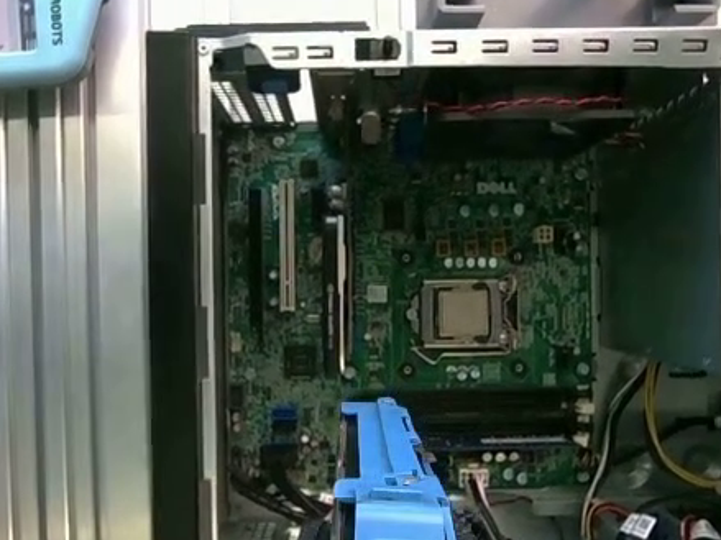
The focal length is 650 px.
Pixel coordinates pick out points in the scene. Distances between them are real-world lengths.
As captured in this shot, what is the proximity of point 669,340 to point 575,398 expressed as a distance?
9.5 cm

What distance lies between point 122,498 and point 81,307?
13.6 cm

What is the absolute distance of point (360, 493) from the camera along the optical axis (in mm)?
146

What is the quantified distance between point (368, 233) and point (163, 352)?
19.3 centimetres

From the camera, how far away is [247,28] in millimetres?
306

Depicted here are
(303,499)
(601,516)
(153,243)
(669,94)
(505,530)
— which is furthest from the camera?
(505,530)

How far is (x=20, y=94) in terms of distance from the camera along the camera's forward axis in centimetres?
45.0

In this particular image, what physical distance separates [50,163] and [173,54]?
0.713 ft

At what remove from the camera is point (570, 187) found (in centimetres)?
44.0

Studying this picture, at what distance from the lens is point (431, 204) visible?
1.435 ft

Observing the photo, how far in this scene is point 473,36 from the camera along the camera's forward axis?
0.930ft

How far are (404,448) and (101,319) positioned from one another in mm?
324

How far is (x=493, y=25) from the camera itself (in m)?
0.45

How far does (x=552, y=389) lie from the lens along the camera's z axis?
430mm

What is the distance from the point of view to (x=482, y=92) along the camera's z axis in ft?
0.98

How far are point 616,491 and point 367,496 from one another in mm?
358

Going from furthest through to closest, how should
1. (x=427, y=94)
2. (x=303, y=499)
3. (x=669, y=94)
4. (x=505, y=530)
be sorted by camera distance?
(x=505, y=530)
(x=303, y=499)
(x=669, y=94)
(x=427, y=94)

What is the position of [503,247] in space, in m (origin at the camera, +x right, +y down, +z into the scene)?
(0.094, -0.015, 0.431)

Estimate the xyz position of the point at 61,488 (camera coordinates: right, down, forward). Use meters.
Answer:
(-0.209, 0.153, 0.443)

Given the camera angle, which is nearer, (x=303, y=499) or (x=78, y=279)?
(x=303, y=499)

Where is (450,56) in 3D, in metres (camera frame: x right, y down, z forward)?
(0.039, -0.091, 0.283)

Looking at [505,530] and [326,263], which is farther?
[505,530]
